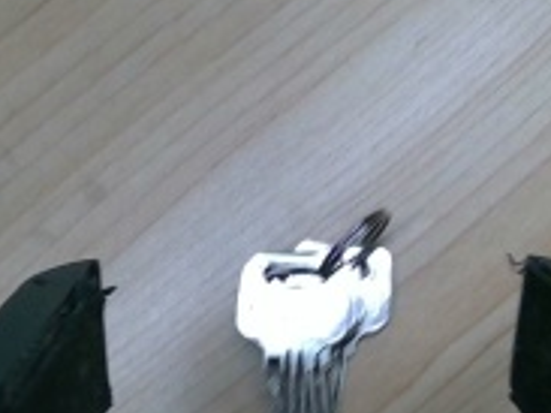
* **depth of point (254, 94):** 16.0 centimetres
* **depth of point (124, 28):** 16.6 centimetres
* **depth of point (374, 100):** 15.9 centimetres
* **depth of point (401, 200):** 15.2 centimetres
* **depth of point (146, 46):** 16.5 centimetres
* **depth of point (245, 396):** 14.3 centimetres
